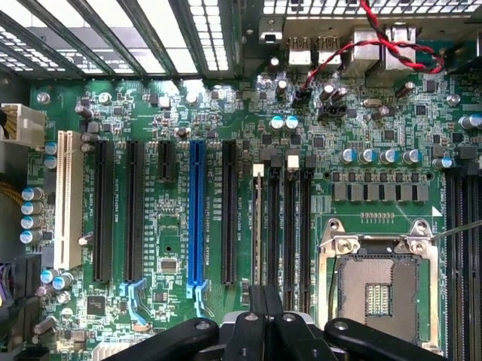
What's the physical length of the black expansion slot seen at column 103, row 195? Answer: roughly 8.9 cm
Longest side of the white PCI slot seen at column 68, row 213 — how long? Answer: roughly 8.5 cm
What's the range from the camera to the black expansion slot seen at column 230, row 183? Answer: roughly 18.6 cm
